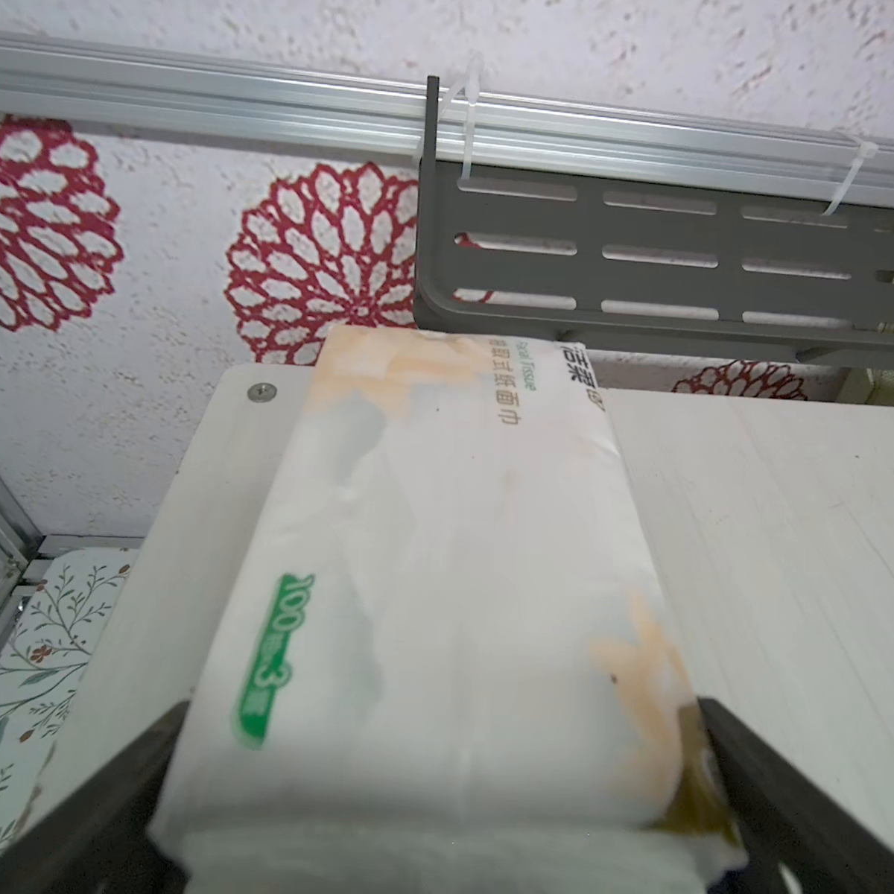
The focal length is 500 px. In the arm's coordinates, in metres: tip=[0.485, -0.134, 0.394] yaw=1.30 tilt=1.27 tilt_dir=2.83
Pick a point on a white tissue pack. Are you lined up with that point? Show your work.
White tissue pack: pixel (444, 542)
Spot straight below the gripper: (459, 725)
Error right in the image: about -0.005 m
Error up in the image: about 0.023 m
Image right, in the arm's axes = (cos(yaw), sin(yaw)) = (cos(1.30), sin(1.30)) = (0.267, 0.964)
Image up, in the arm's axes = (-sin(yaw), cos(yaw)) = (-0.964, 0.267)
Move = error right * image right + error up * image up = -0.005 * (0.267, 0.964) + 0.023 * (-0.964, 0.267) = (-0.024, 0.001) m
Goal = tip + move = (0.485, -0.134) + (-0.024, 0.001) = (0.461, -0.133) m
Length of the move = sqrt((-0.024)^2 + 0.001^2) = 0.024 m
Lined up (within 0.02 m)? 0.024 >= 0.02, so no
